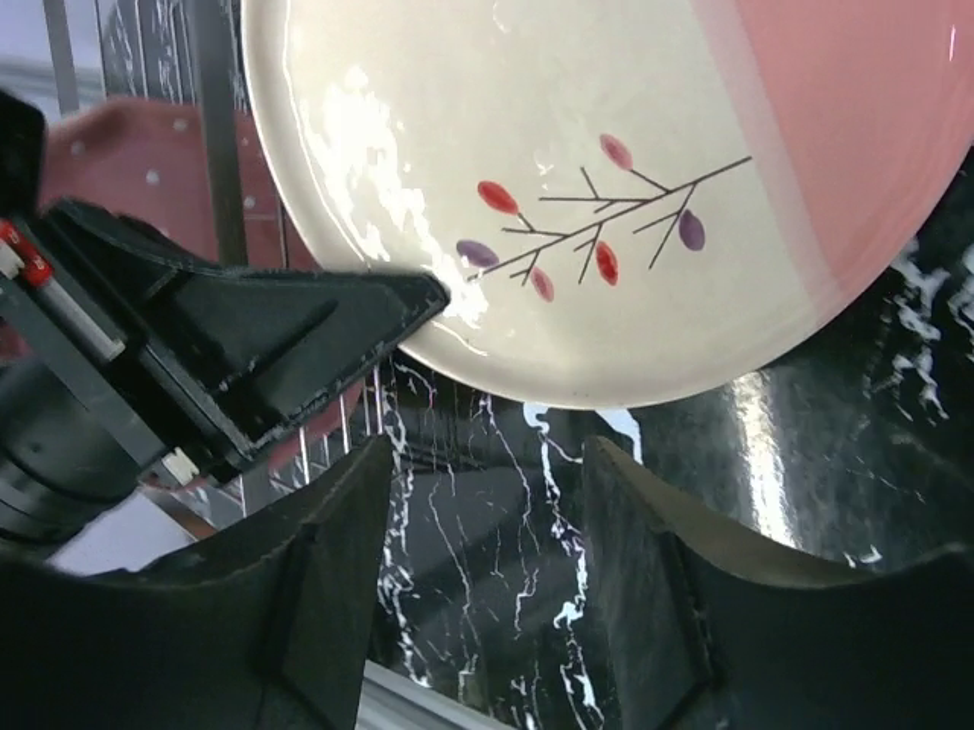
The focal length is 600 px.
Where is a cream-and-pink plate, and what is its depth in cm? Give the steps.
Position in the image: (647, 190)
Endpoints: (286, 203), (933, 203)
Apparent span = 933 − 286 = 647 px
Physical span ≈ 19.5 cm
Depth = focal length × physical span ÷ apparent span = 600 × 19.5 ÷ 647 = 18.1 cm
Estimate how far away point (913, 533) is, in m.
0.179
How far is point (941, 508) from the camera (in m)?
0.174
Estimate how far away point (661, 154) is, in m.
0.174
